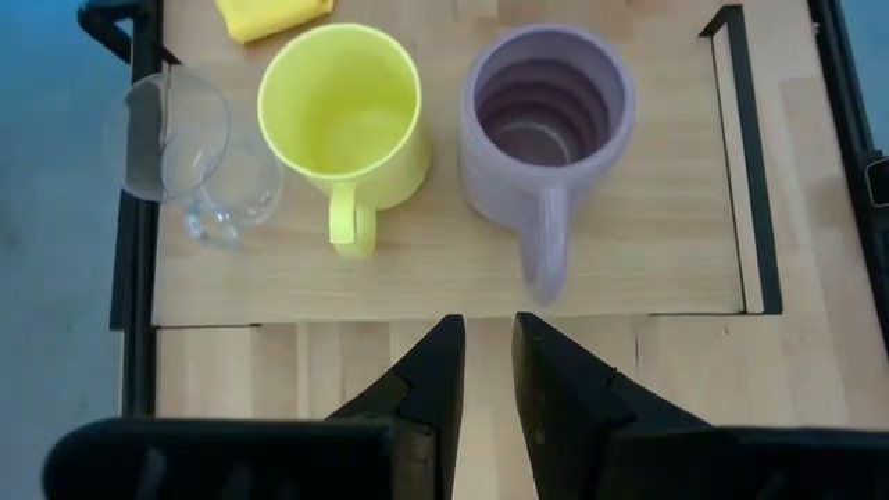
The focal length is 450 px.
Prompt: wrist camera: gripper needs up or down to point at the yellow-green mug at (341, 97)?
Response: up

Prompt: wrist camera: gripper needs up or down to point at the purple mug at (547, 103)?
Response: up

Prompt: How far does the hand have to reach forward to get level with the yellow-green mug at (341, 97)?
Response: about 206 mm

Prompt: remaining gripper advance to the purple mug at (547, 103)?
Response: about 191 mm

